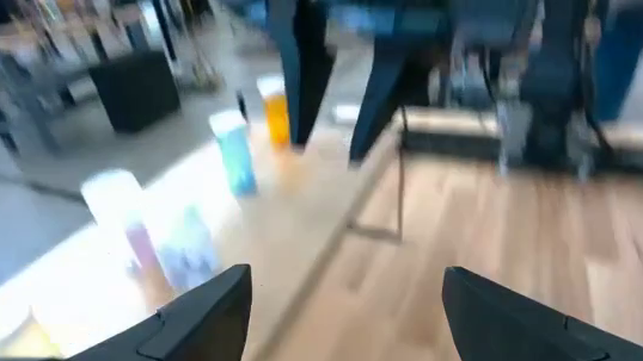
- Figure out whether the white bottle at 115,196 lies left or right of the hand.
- Left!
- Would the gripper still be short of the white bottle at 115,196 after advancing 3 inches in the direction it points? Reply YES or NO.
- YES
